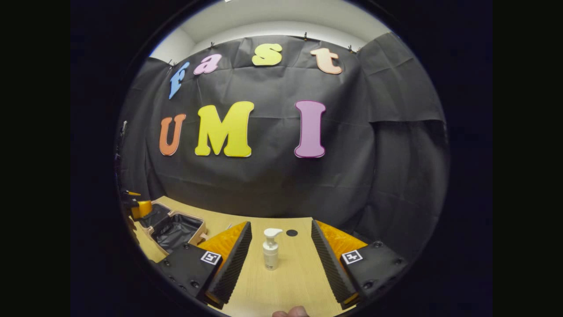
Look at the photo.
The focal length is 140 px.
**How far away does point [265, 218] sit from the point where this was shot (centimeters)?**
That's 74.7 cm.

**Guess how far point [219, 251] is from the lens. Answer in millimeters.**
Looks like 83 mm.

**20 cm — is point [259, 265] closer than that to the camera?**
nope

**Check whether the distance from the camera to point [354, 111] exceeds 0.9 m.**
nope

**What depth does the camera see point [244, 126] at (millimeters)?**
654 mm, roughly.

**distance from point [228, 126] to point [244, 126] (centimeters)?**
Just about 8.9 cm.

